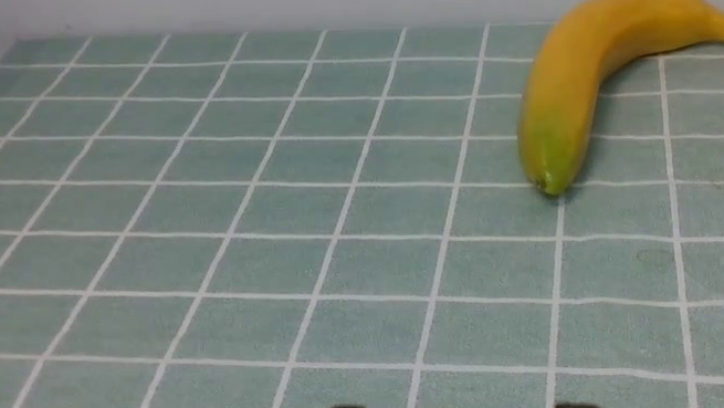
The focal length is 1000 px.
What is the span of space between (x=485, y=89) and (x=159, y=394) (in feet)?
0.77

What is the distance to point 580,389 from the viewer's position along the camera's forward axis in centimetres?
33.1

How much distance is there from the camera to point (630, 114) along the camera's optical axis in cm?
46.8

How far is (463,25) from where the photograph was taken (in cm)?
56.8

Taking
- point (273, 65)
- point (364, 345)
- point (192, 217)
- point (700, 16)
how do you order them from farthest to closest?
point (273, 65)
point (700, 16)
point (192, 217)
point (364, 345)

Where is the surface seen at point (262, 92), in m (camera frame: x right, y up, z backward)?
(-0.052, 0.059, -0.535)

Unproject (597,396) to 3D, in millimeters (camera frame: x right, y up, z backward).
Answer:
(79, -65, -328)

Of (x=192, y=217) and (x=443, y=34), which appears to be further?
(x=443, y=34)

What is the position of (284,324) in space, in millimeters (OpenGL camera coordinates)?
(-29, -46, -382)

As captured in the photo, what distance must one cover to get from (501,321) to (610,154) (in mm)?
120

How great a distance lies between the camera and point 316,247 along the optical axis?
1.375 ft

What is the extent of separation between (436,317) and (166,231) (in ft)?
0.45

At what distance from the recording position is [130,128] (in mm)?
520

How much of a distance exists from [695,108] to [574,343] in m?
0.17

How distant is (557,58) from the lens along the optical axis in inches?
18.01

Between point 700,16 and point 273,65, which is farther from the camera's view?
point 273,65

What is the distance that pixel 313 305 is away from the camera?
1.275 ft

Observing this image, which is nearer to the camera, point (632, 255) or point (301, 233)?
point (632, 255)

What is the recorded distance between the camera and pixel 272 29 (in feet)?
1.96

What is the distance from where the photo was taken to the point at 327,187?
1.488 ft

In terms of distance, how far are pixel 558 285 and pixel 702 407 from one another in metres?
0.08

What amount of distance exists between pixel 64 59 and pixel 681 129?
0.35 m

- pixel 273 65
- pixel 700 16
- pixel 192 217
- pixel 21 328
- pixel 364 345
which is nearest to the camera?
pixel 364 345
